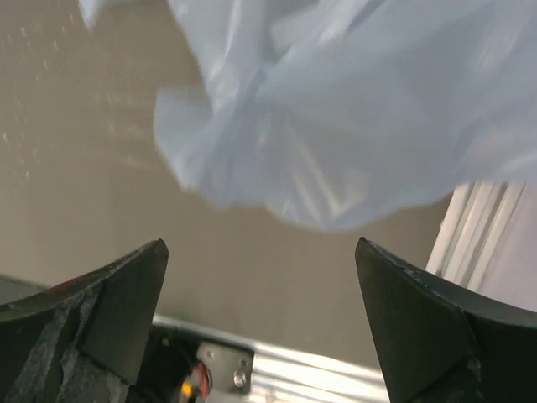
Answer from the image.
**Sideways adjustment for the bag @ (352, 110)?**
7.0cm right

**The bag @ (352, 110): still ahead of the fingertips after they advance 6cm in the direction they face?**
yes

